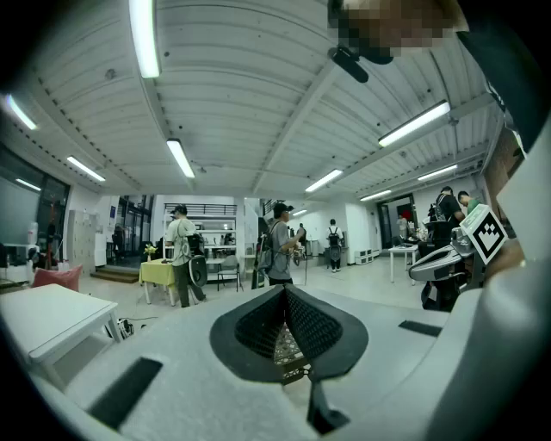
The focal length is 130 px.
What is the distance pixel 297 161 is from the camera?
280.8cm

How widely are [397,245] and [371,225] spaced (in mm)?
2817

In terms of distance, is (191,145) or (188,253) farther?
(191,145)

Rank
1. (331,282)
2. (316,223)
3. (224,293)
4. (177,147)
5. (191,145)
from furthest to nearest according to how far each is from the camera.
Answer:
1. (316,223)
2. (331,282)
3. (224,293)
4. (191,145)
5. (177,147)

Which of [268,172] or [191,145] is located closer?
[191,145]

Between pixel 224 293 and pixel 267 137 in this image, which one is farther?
pixel 224 293

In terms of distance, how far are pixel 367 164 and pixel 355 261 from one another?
3505mm

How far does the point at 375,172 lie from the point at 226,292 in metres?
4.98

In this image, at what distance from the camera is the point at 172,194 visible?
3.33 meters

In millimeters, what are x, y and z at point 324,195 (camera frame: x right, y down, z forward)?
(1717, -1016, 4947)

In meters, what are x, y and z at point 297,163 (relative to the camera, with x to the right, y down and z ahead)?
(0.395, -1.349, 2.888)

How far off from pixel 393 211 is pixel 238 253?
688.0 cm

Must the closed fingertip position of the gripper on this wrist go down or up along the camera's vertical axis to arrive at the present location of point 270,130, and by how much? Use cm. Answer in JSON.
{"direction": "up", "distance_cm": 151.8}

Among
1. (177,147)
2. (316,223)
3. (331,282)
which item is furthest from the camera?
(316,223)

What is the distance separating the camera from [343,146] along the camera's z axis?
224.7 cm

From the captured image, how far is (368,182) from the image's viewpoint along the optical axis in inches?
149.53

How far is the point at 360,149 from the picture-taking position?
227.2 centimetres

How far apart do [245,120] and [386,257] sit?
6.67m

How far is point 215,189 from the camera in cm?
386.6

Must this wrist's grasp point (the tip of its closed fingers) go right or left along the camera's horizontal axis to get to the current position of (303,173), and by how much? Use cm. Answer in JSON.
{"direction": "right", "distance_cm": 61.6}

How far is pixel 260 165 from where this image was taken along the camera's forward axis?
2922 millimetres

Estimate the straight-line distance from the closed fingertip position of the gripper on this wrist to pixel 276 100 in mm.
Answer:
2009

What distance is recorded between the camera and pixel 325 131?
6.154 ft

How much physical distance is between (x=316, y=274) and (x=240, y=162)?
12.142 ft

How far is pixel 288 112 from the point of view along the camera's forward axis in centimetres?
152.1

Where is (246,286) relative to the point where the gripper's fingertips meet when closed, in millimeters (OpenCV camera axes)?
(-834, 1550, 2823)

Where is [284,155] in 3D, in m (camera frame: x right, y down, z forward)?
(0.084, -1.378, 2.574)
